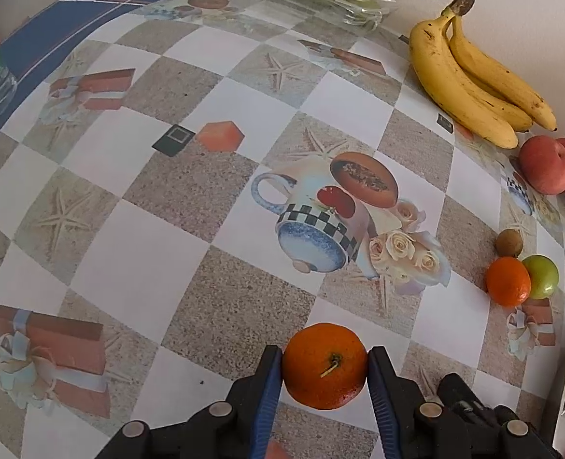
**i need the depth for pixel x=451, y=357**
Approx. 0.160 meters.

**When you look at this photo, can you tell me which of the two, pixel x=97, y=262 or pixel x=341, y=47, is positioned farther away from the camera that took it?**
Pixel x=341, y=47.

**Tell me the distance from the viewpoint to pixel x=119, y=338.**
Approx. 0.131 meters.

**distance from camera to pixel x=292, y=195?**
Approx. 0.182 meters.

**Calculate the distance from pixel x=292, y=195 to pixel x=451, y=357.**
Approx. 0.150 meters.

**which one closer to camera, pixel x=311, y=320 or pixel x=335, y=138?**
Pixel x=311, y=320.

